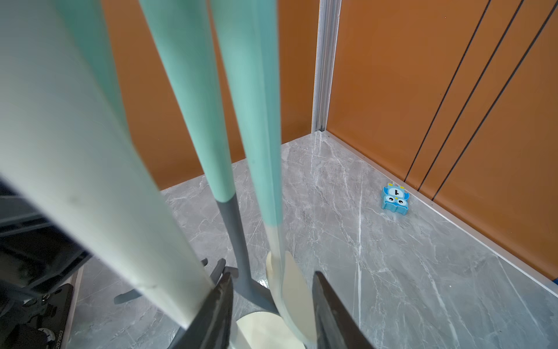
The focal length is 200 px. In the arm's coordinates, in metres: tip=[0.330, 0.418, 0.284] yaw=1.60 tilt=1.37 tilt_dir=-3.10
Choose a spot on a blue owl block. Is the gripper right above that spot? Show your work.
Blue owl block: at (396, 197)
Spot straight below the gripper: below the picture
Gap right in the picture ≈ 0.266 m
Gap up in the picture ≈ 0.274 m
Picture right, in the arm's axes = (cos(yaw), sin(yaw)) = (cos(1.60), sin(1.60)) = (-0.029, 1.000)
Picture up, in the arm's axes = (-sin(yaw), cos(yaw)) = (-1.000, -0.029)
Move = gap right · picture right + gap up · picture up = 0.266 · (-0.029, 1.000) + 0.274 · (-1.000, -0.029) = (-0.282, 0.258) m
New position = tip + move = (0.330, 0.418) + (-0.282, 0.258) = (0.048, 0.676) m
Distance to move = √((-0.282)² + 0.258²) = 0.382 m
Lined up (within 0.02 m)? 0.382 ≥ 0.02, so no
